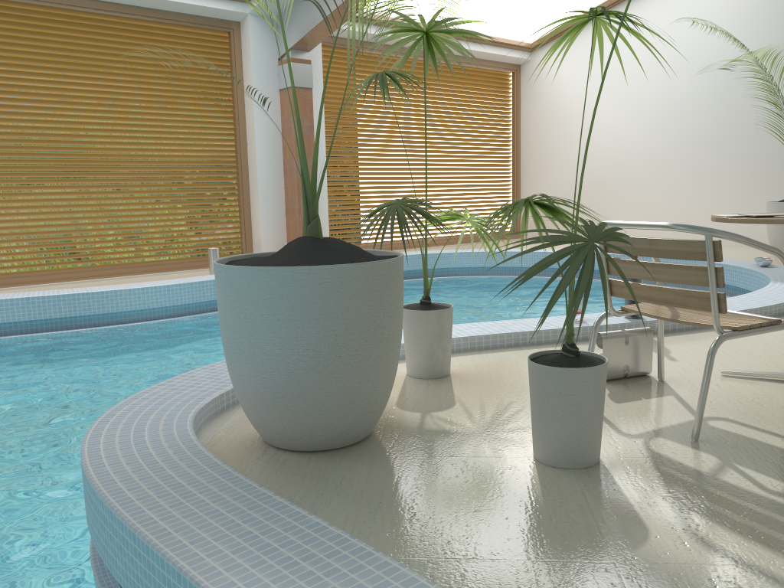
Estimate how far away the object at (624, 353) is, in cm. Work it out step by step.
Opposite edges: (596, 343), (653, 343)
True span: about 25.8 cm
Span in pixels = 653 - 596 = 57 px
Focal length: about 680 px
Distance = focal length * true span / span in pixels = 680 * 25.8 / 57 = 307.8 cm
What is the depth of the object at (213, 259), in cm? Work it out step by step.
Opposite edges: (212, 247), (213, 274)
True span: about 29.9 cm
Span in pixels = sqrt((213 - 212)^2 + (274 - 247)^2) = 27 px
Distance = focal length * true span / span in pixels = 680 * 29.9 / 27 = 753.0 cm
